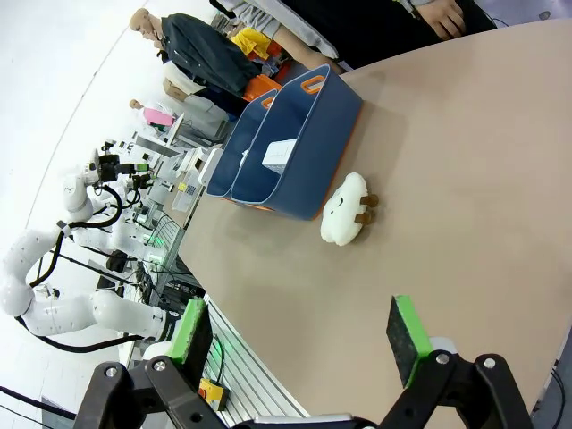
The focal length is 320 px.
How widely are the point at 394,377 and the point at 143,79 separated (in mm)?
5352

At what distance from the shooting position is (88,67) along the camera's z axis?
3.974 metres

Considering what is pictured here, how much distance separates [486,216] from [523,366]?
0.158 metres

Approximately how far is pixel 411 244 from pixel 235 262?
454 mm

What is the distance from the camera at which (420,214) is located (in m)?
0.369

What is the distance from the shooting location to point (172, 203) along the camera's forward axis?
230.8 centimetres

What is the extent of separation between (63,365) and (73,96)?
392.8cm

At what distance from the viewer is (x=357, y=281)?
411mm

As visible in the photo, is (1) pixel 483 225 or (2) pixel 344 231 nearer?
(1) pixel 483 225

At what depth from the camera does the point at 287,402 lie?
2.013 feet

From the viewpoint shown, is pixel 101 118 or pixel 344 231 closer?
pixel 344 231

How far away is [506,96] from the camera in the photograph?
0.312m

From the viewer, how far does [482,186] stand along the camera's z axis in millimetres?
309

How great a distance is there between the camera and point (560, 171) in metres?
0.233

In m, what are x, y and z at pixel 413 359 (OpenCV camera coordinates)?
(0.046, 0.051, 0.104)

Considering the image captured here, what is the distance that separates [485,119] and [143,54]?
5.349 meters

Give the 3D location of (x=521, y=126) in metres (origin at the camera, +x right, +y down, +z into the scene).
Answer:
(0.265, -0.106, 0.285)

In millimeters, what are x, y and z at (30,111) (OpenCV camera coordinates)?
(-3987, -1707, 3694)

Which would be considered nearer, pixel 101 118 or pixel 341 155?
pixel 341 155

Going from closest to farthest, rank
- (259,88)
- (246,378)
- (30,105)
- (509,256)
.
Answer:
(509,256), (246,378), (259,88), (30,105)

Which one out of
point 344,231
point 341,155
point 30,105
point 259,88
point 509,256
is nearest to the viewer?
point 509,256

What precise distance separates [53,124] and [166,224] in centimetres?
347.5

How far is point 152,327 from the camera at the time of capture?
0.956 metres
